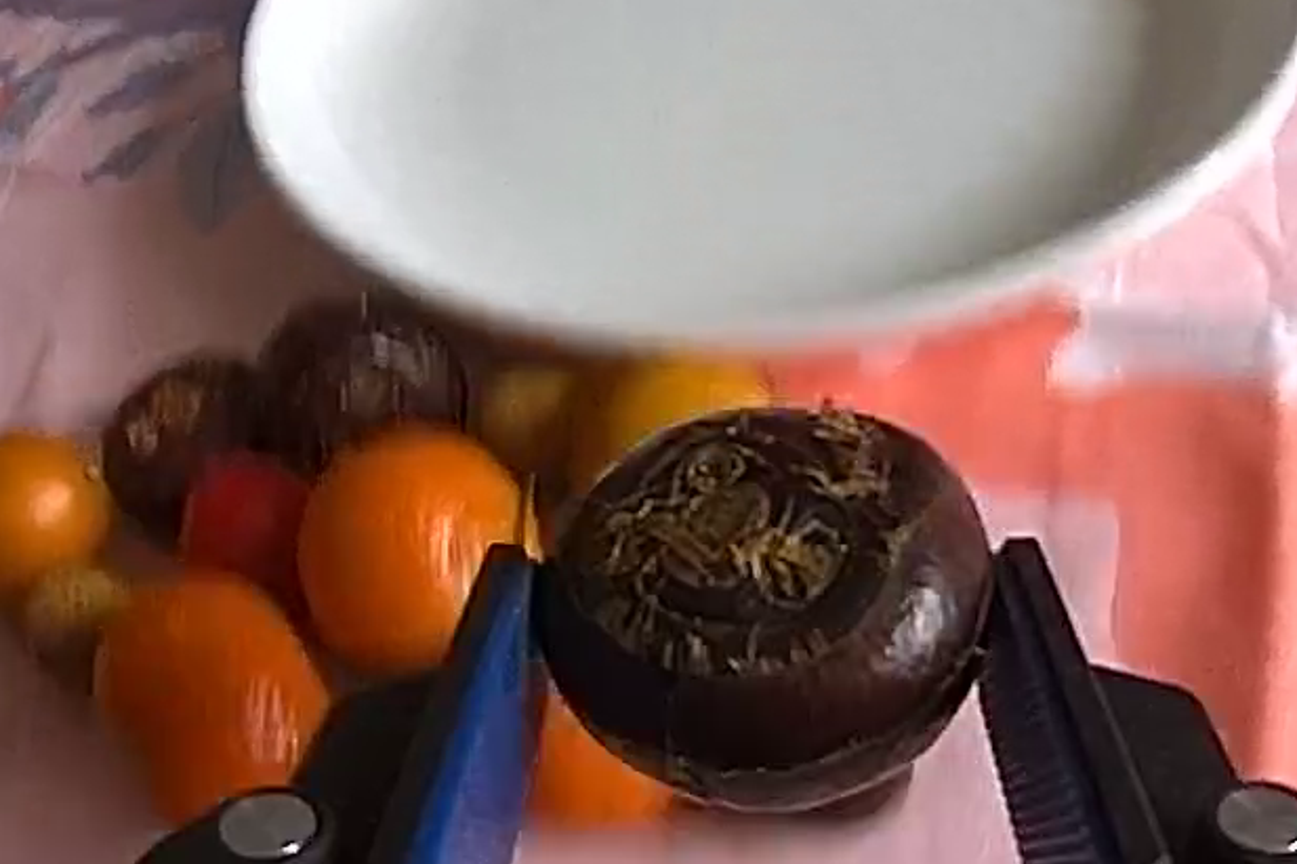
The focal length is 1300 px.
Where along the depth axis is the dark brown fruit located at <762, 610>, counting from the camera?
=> 102 millimeters
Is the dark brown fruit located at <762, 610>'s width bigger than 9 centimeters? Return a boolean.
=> false
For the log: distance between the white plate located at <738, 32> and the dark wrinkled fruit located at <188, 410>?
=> 161 millimeters
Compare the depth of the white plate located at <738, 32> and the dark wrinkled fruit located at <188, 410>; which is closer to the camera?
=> the dark wrinkled fruit
